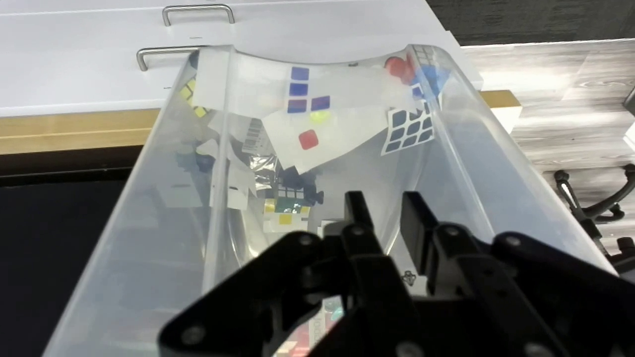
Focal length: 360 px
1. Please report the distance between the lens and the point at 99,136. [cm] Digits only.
41.7
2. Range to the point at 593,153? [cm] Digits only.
186.7
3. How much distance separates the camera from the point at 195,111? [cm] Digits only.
29.0
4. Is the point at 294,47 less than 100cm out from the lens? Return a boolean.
true
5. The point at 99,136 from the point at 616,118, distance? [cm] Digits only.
210.0
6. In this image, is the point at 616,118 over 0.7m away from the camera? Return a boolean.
true
